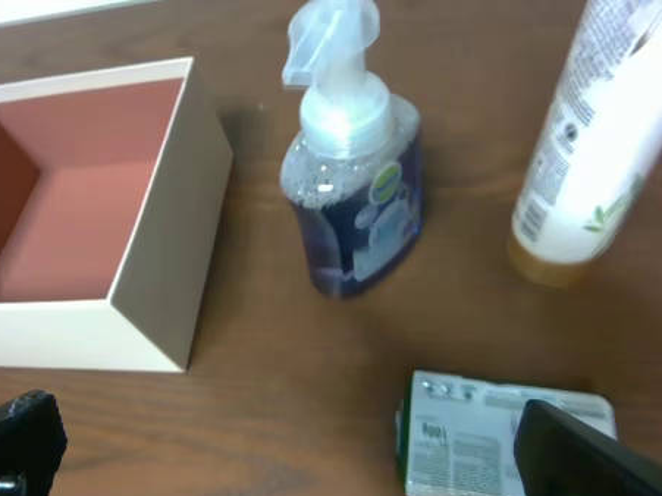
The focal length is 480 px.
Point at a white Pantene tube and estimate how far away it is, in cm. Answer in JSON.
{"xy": [646, 41], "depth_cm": 15.0}
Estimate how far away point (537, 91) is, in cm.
35.8
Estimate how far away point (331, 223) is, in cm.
23.4
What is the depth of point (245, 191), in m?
0.37
